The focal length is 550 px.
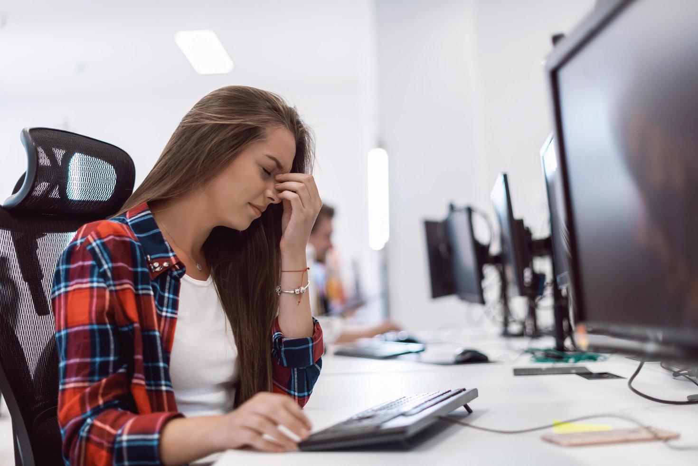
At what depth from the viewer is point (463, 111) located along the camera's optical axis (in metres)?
3.57

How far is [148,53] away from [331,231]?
2.83 m

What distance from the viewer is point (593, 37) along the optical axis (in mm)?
574

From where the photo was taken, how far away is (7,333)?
2.99ft

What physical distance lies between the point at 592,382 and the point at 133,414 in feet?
2.74

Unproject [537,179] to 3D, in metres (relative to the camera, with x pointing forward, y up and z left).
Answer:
(3.32, 0.32, -1.15)

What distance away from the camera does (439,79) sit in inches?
141

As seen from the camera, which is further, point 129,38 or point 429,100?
point 129,38

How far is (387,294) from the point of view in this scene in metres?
3.50

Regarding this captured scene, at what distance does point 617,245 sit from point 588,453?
223mm

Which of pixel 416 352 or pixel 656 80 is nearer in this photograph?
pixel 656 80

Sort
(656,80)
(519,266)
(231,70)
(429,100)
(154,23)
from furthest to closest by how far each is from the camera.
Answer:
(231,70) → (154,23) → (429,100) → (519,266) → (656,80)

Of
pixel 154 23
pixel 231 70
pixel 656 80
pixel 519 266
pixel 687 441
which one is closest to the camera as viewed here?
pixel 656 80

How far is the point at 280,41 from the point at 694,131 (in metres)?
4.85

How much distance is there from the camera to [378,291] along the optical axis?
181 inches

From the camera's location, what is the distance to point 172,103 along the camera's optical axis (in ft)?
20.8

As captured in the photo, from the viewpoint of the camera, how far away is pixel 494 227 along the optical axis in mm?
3598

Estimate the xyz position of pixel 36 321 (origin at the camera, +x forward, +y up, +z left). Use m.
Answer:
(0.96, -0.15, 0.55)

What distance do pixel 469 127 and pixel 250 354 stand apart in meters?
2.86

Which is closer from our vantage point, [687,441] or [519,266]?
[687,441]

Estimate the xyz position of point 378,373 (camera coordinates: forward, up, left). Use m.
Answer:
(1.32, -0.34, -0.07)

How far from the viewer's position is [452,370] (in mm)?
1328

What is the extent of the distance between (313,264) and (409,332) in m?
0.72
